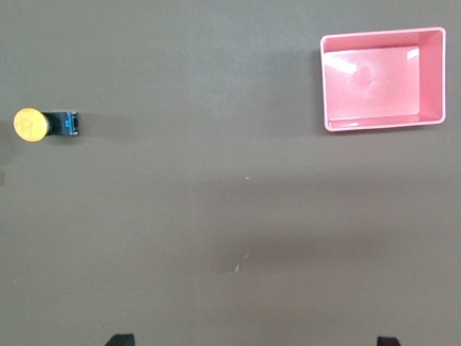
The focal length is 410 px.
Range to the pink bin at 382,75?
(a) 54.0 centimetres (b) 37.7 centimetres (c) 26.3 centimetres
(a) 54.0 centimetres
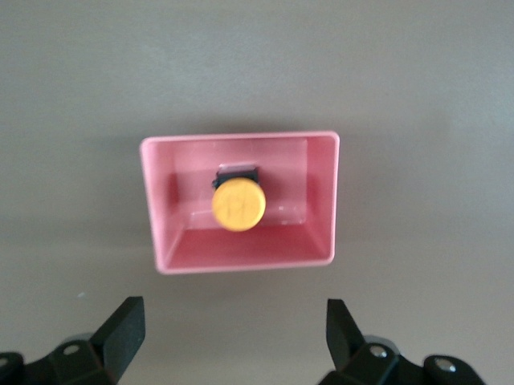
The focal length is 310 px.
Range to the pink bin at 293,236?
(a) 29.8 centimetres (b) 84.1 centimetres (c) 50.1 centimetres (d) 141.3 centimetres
(a) 29.8 centimetres
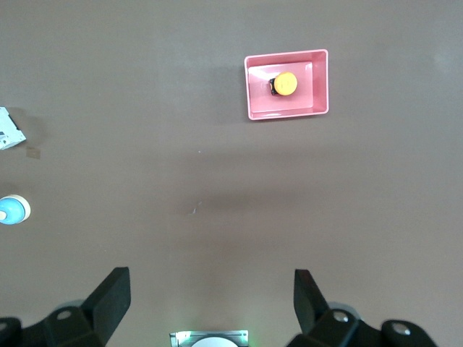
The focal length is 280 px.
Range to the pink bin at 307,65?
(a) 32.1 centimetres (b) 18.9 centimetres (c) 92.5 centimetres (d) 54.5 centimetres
(d) 54.5 centimetres
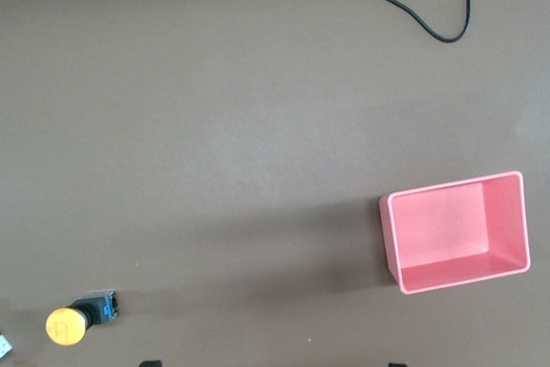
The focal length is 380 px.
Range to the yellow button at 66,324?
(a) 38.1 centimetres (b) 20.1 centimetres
(a) 38.1 centimetres
